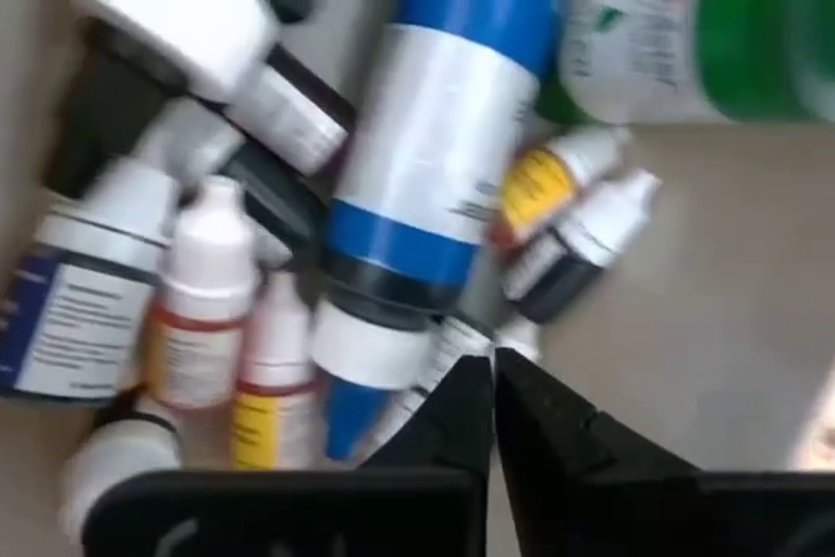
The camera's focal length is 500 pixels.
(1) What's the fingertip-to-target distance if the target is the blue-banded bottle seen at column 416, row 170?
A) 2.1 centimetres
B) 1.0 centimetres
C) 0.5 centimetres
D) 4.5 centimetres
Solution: D)
